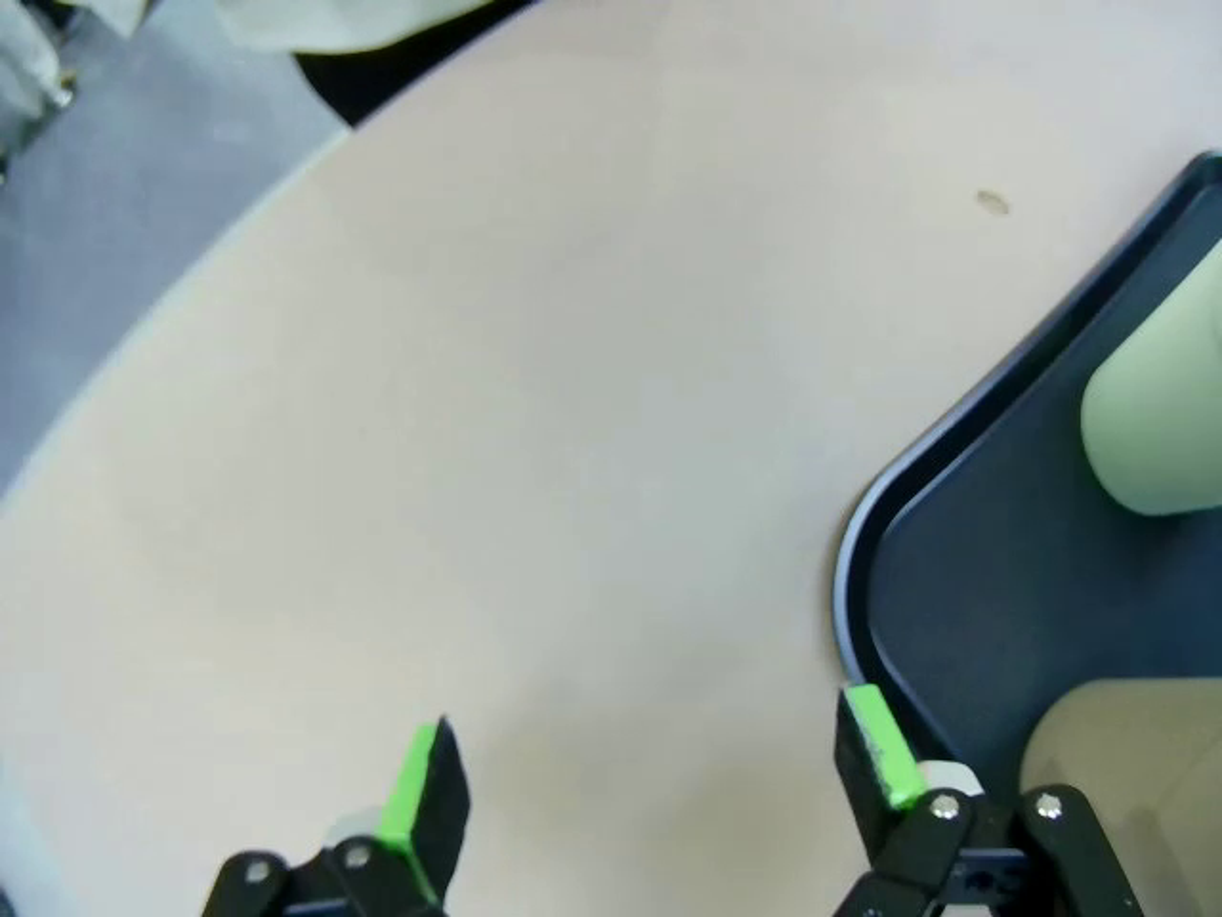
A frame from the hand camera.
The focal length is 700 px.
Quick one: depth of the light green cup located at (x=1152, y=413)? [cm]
16.8
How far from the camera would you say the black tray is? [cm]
22.0
